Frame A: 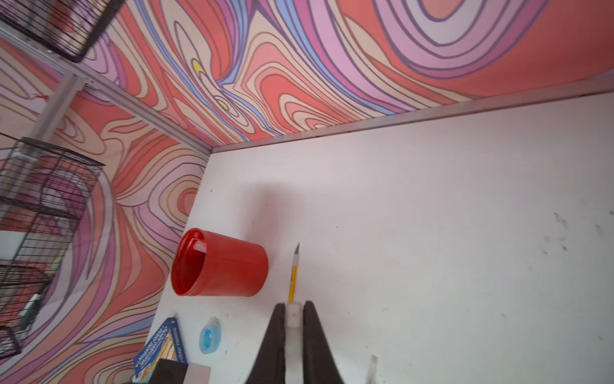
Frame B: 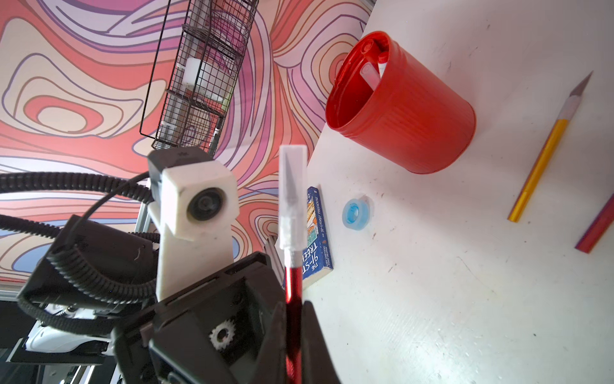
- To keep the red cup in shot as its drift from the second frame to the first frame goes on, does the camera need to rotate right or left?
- Left
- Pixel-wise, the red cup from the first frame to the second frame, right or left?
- Right
